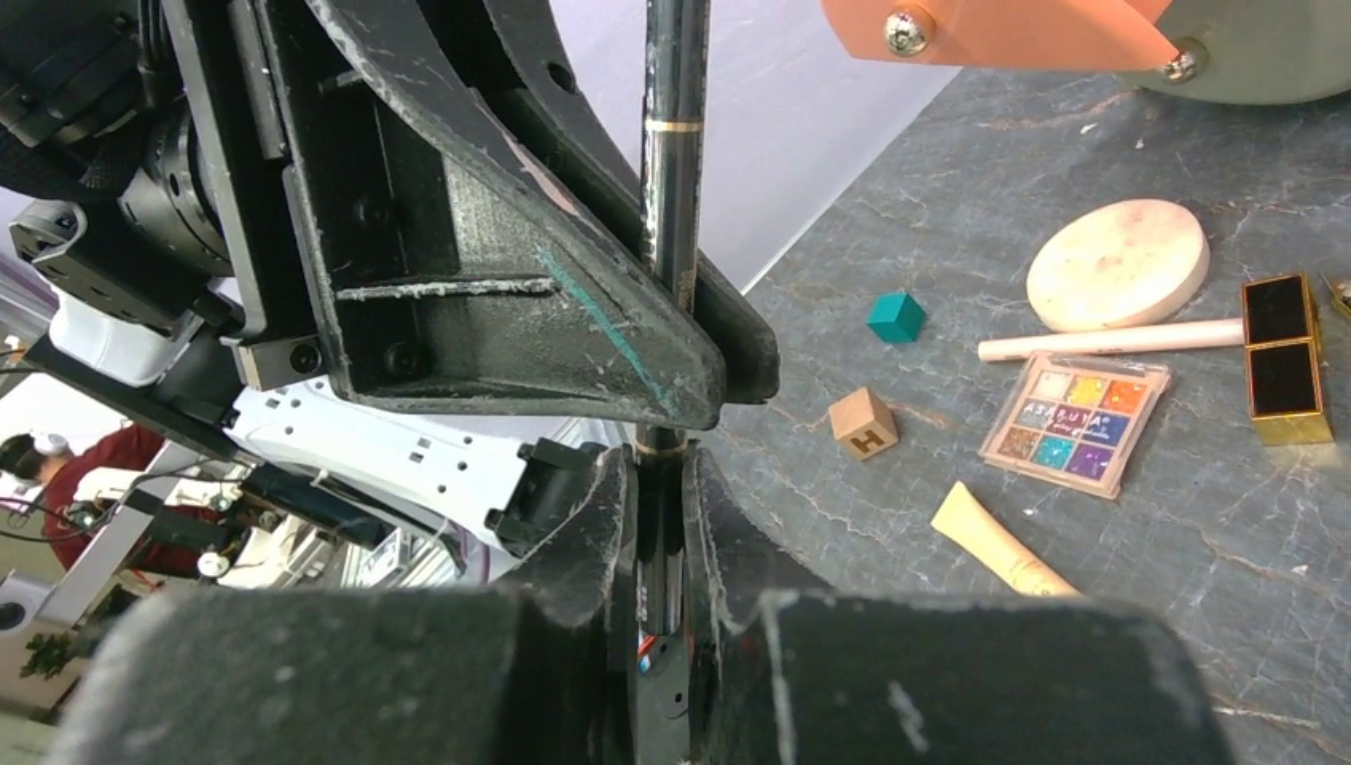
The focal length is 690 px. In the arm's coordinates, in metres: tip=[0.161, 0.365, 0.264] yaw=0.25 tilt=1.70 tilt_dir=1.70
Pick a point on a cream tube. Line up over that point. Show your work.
Cream tube: pixel (964, 521)
Going straight down, the gripper lands at: (664, 462)
Gap right in the picture ≈ -0.007 m, after correcting for the viewing angle (in raw pixels, the point is right of the landing spot)
Gap up in the picture ≈ 0.123 m, after correcting for the viewing angle (in raw pixels, the point is below the landing spot)
Picture right, in the arm's axes = (cos(yaw), sin(yaw)) = (cos(0.25), sin(0.25)) = (0.969, 0.247)
Picture up, in the arm's axes = (-sin(yaw), cos(yaw)) = (-0.247, 0.969)
Move = gap right × picture right + gap up × picture up = -0.007 × (0.969, 0.247) + 0.123 × (-0.247, 0.969) = (-0.037, 0.117) m
Goal = tip + move = (0.161, 0.365) + (-0.037, 0.117) = (0.124, 0.482) m
Distance to move = √((-0.037)² + 0.117²) = 0.123 m
Lined up before moving (within 0.02 m)? 0.123 ≥ 0.02, so no
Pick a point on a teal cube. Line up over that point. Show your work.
Teal cube: pixel (897, 314)
Going straight down, the gripper lands at: (664, 462)
Gap right in the picture ≈ 0.008 m
Gap up in the picture ≈ 0.281 m
Picture right, in the arm's axes = (cos(yaw), sin(yaw)) = (cos(0.25), sin(0.25)) = (0.969, 0.247)
Picture up, in the arm's axes = (-sin(yaw), cos(yaw)) = (-0.247, 0.969)
Move = gap right × picture right + gap up × picture up = 0.008 × (0.969, 0.247) + 0.281 × (-0.247, 0.969) = (-0.062, 0.274) m
Goal = tip + move = (0.161, 0.365) + (-0.062, 0.274) = (0.099, 0.639) m
Distance to move = √((-0.062)² + 0.274²) = 0.281 m
Lined up before moving (within 0.02 m)? 0.281 ≥ 0.02, so no
